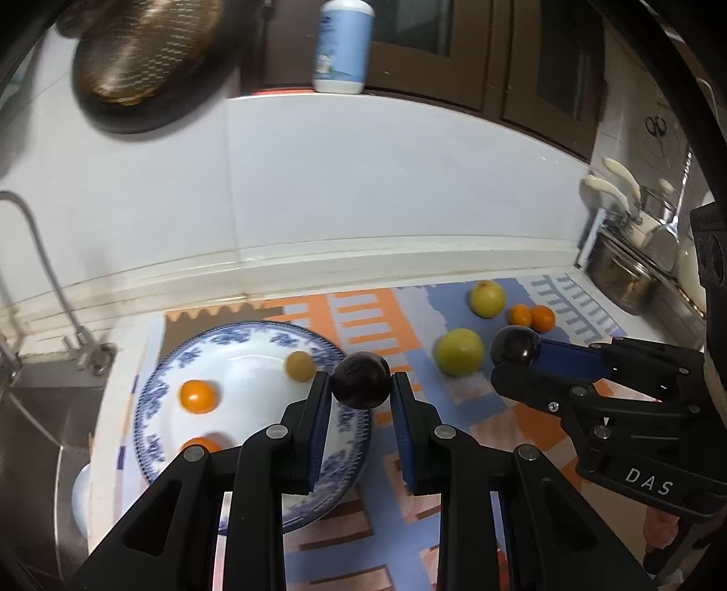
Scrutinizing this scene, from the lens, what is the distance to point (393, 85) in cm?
29.2

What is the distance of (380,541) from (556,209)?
595mm

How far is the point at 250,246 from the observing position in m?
0.324

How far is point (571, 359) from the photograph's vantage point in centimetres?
12.3

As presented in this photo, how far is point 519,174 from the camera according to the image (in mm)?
360

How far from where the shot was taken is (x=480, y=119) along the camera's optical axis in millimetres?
290

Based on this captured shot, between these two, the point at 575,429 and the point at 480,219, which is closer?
the point at 575,429

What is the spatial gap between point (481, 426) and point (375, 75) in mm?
435

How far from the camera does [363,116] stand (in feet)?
0.850

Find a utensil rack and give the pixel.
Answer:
[636, 268]

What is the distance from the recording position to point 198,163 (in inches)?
9.32

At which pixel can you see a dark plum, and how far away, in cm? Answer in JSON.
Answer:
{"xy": [360, 381], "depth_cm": 11.0}

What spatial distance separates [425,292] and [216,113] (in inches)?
13.51

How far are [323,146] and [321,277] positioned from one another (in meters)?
0.169

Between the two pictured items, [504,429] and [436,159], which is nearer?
[504,429]

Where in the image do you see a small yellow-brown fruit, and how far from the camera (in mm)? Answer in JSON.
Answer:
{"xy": [300, 365], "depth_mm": 244}

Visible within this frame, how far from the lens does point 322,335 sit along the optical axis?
305 millimetres

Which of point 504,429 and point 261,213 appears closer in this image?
point 504,429

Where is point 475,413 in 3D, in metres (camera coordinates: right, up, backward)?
(0.110, -0.100, -0.240)

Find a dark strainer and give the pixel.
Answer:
(136, 68)

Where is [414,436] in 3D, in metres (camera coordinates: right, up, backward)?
(0.016, -0.039, -0.078)

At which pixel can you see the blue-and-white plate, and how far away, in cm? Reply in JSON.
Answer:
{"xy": [159, 378], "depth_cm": 22.0}
